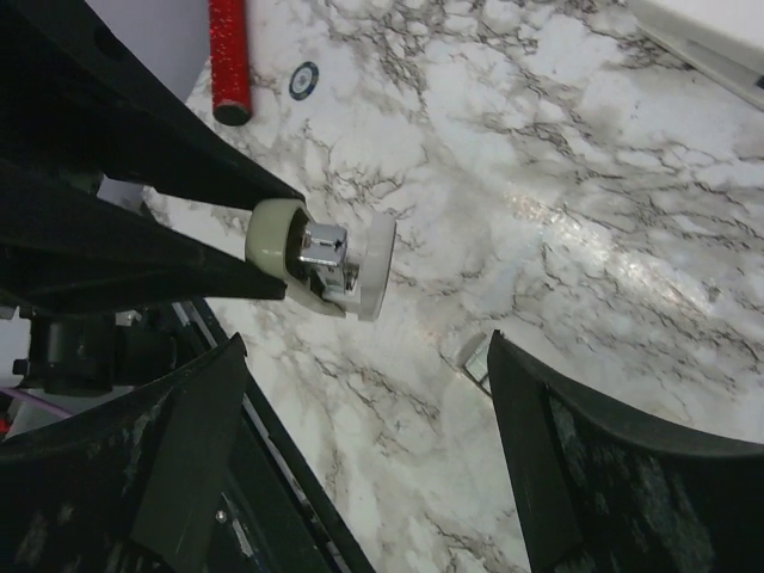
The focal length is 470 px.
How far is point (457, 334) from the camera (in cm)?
31.9
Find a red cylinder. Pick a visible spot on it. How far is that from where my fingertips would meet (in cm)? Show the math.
Where the fingertips would meet: pixel (365, 351), depth ≈ 14.9 cm
Red cylinder: pixel (229, 56), depth ≈ 51.0 cm
Forward = object depth - fingertip depth = 51.0 - 14.9 = 36.1 cm
Right of the fingertips ≈ -16.4 cm
Down from the fingertips ≈ -27.4 cm
Straight-line distance = √(forward² + right² + down²) = √(36.1² + (-16.4)² + (-27.4)²) = 48.2 cm
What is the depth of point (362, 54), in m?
0.424
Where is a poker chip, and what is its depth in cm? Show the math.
Location: (303, 80)
Opposite edges: (295, 98), (312, 64)
Span in the image = √((312 - 295)² + (98 - 64)²) = 38 px
Real span ≈ 3.7 cm
Distance = focal length × real span / span in the image = 470 × 3.7 / 38 = 45.8 cm
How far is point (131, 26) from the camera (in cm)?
55.4
